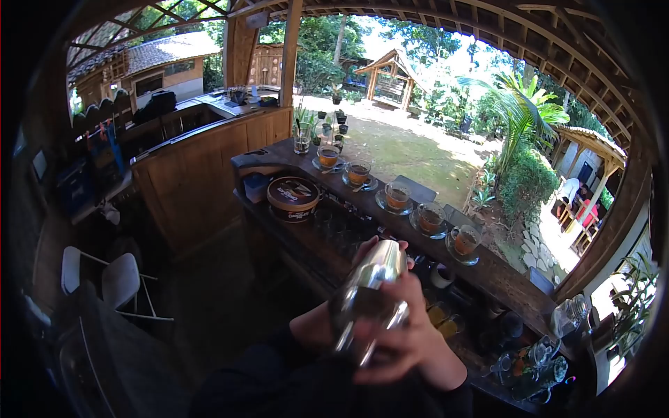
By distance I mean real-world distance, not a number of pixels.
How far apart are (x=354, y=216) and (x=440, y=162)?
4.72 metres

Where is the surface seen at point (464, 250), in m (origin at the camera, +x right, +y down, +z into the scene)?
(0.391, 0.112, 0.572)

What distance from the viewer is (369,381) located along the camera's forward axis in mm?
135

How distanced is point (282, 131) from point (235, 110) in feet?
1.45

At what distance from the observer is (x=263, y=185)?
78.6 cm

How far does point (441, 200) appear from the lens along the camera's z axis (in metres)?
3.37

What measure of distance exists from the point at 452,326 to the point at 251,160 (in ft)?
3.14

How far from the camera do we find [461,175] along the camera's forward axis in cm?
441.2

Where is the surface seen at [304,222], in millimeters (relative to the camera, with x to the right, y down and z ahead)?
(-122, 28, 785)

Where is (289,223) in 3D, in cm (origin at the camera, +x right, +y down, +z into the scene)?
(-18.0, 3.4, 77.6)

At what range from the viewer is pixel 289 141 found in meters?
1.03

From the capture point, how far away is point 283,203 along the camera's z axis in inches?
30.00

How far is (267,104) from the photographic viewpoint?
1.53m

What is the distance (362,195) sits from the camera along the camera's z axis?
75.8 centimetres

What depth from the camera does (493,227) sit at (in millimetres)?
2455
